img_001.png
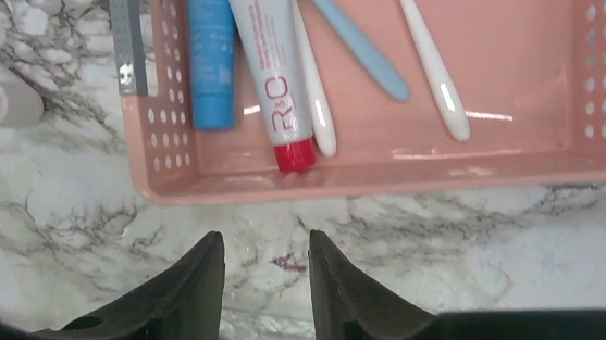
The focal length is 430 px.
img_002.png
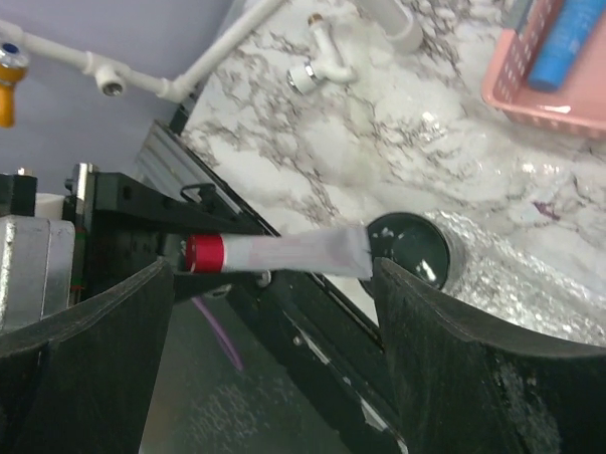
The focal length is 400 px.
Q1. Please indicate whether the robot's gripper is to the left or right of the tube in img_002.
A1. Left.

